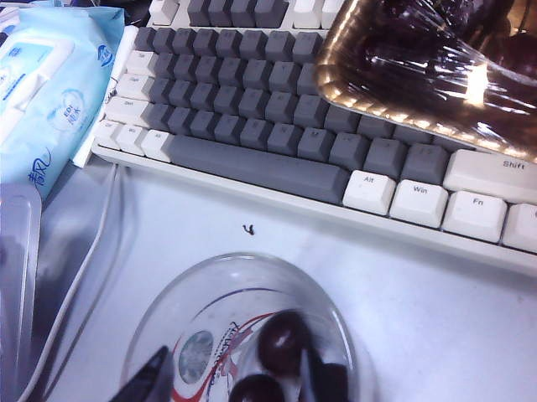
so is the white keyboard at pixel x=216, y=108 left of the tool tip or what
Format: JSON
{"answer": true}
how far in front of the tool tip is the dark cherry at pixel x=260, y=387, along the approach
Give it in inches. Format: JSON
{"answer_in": 1.6}
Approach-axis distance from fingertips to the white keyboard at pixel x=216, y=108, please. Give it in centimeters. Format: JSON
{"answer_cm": 17.2}
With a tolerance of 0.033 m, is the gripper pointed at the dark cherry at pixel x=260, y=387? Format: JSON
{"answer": false}
